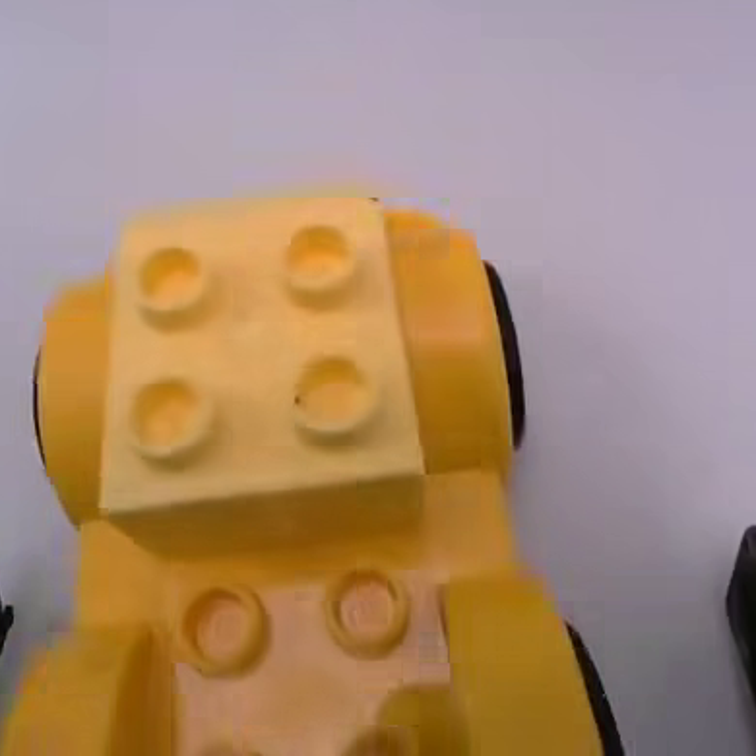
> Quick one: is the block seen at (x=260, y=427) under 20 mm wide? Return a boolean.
False
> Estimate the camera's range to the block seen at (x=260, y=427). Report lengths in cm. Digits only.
7.5
